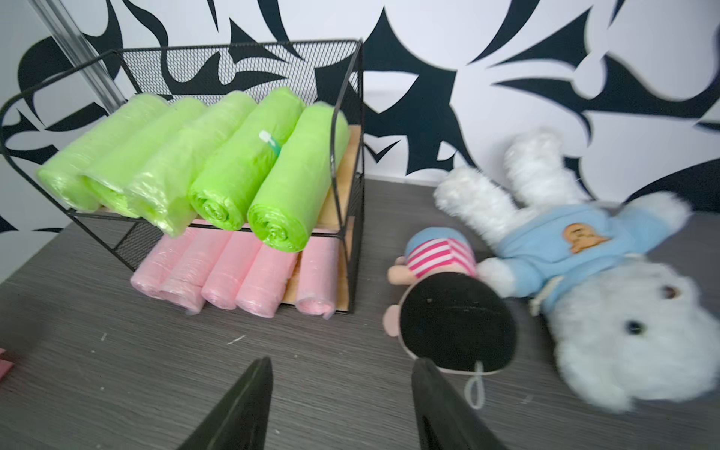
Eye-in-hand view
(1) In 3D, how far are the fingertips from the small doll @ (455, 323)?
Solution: Approx. 17.1 cm.
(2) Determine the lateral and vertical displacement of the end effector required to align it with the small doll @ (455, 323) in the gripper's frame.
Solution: Right: 9.9 cm and down: 8.9 cm.
